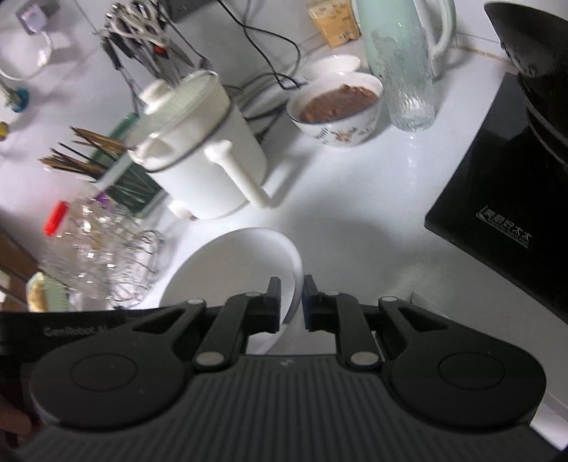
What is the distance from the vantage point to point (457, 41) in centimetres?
44.0

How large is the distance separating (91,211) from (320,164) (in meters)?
0.430

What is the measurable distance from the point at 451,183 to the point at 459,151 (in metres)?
0.073

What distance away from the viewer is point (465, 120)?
1.078 feet

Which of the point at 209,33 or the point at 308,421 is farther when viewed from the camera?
the point at 209,33

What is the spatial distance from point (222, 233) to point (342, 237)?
18.4cm

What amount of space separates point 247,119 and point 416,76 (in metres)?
0.376

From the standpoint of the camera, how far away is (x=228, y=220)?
40.3 cm

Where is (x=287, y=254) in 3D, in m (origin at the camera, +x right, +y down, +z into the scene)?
(0.000, 0.022, 0.158)

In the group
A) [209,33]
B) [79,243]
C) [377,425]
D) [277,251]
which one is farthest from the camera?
[209,33]

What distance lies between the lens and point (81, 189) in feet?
1.386

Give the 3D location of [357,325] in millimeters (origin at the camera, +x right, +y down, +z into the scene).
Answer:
(21, 33, 74)

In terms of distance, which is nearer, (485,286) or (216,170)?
(485,286)

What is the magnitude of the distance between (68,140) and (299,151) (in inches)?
20.09

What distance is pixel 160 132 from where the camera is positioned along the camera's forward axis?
10.79 inches

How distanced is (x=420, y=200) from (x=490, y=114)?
8.59 inches

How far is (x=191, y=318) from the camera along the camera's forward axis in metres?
0.078

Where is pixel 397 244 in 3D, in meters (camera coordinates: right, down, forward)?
(0.123, 0.029, 0.276)

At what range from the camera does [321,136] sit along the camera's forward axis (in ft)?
1.155

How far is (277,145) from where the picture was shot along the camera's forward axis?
18.24 inches

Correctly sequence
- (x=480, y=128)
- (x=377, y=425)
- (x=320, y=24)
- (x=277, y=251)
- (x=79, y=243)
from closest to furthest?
1. (x=377, y=425)
2. (x=277, y=251)
3. (x=480, y=128)
4. (x=79, y=243)
5. (x=320, y=24)

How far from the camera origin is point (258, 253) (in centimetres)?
18.1

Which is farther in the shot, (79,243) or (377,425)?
(79,243)
